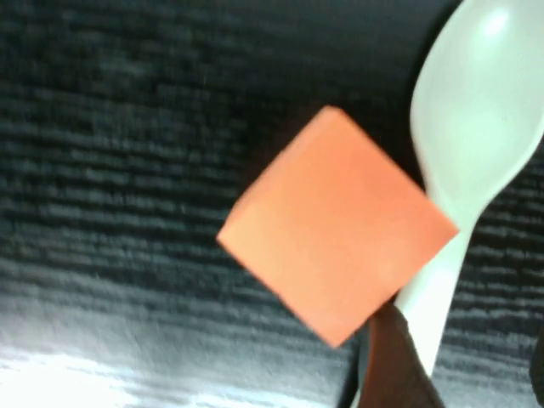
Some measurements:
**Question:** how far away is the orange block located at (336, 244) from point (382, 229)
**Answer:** 0.4 inches.

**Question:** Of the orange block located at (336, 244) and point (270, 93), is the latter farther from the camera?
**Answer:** Yes.

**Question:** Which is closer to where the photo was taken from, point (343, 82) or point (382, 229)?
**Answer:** Point (382, 229).

